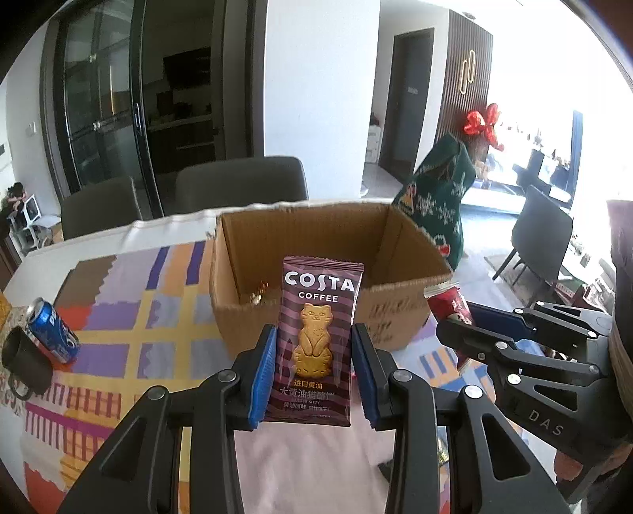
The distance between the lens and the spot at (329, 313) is 5 inches.
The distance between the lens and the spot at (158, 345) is 11 inches.
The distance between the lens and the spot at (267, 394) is 3 inches.
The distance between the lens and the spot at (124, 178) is 22 inches.
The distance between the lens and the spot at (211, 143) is 104 inches.
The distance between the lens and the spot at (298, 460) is 8 inches.
